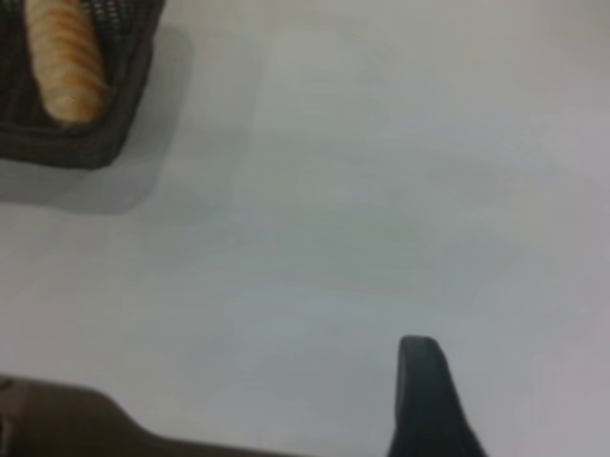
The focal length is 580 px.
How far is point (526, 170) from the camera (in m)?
0.49
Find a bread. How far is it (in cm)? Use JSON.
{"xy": [67, 57], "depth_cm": 43.2}
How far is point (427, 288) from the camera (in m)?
0.45
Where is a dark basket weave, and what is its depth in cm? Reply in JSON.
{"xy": [22, 145], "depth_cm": 39.4}
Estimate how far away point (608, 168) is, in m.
0.50
